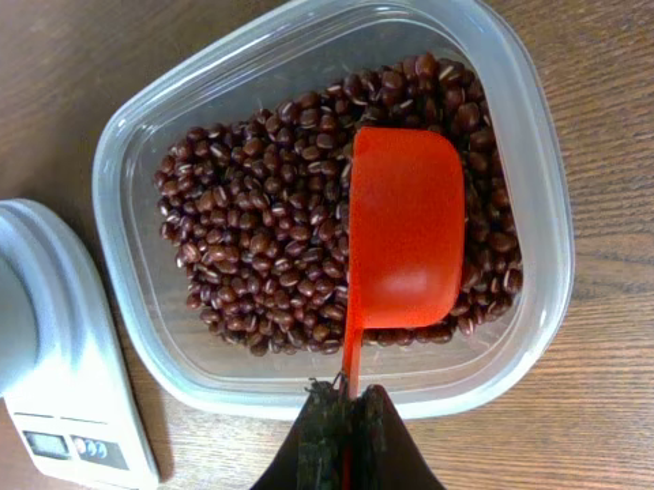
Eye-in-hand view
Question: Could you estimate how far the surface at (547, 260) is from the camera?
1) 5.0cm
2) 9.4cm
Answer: 2) 9.4cm

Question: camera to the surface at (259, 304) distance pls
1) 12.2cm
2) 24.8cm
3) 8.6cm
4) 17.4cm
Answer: 4) 17.4cm

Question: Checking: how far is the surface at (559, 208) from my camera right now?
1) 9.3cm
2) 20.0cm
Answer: 1) 9.3cm

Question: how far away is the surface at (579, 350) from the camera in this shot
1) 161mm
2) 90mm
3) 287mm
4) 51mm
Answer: 1) 161mm

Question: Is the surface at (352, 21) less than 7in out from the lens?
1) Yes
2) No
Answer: 1) Yes

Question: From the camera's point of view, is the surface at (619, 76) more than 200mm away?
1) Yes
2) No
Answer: 2) No

